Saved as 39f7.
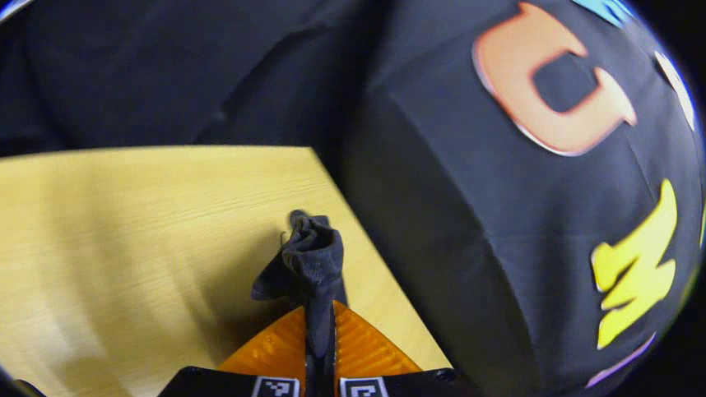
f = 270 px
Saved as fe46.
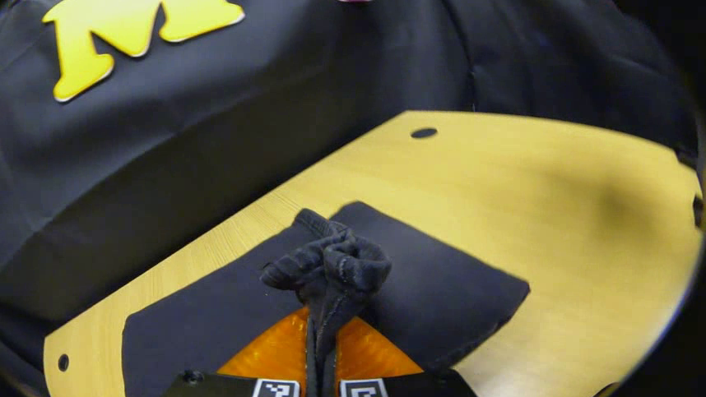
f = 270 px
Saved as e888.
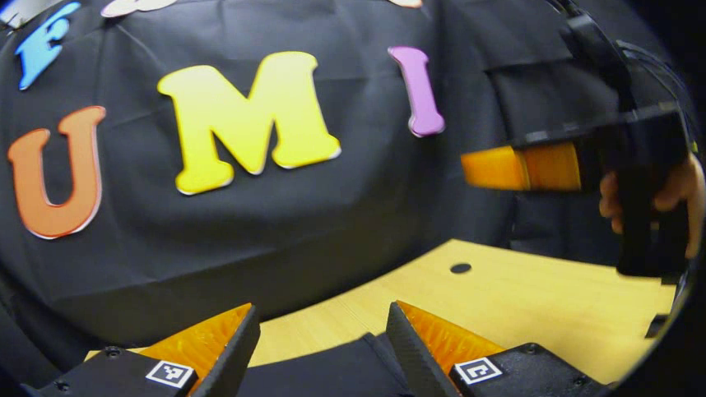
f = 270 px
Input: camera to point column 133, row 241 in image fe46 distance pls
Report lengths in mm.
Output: 290 mm, roughly.
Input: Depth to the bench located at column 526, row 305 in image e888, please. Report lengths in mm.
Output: I'd estimate 395 mm.
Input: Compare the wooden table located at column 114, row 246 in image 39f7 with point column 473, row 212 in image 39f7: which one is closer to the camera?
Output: Should be the wooden table located at column 114, row 246 in image 39f7.
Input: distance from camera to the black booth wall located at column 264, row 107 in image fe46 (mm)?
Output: The camera is 375 mm from the black booth wall located at column 264, row 107 in image fe46.
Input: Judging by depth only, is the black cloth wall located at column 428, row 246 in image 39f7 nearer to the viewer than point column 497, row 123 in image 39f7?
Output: no
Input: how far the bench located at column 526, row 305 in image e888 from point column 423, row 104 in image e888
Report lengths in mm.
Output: Just about 563 mm.
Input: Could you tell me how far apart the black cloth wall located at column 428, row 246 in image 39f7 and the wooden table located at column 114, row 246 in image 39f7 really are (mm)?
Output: roughly 435 mm
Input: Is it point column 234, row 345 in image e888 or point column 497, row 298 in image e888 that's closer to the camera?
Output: Point column 234, row 345 in image e888 is closest.
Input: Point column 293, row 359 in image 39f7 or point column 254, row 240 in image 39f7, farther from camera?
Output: It would be point column 254, row 240 in image 39f7.
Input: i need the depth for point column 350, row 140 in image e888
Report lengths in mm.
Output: Point column 350, row 140 in image e888 sits about 513 mm away.
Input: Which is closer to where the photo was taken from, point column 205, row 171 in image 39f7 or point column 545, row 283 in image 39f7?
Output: Point column 205, row 171 in image 39f7, it seems.
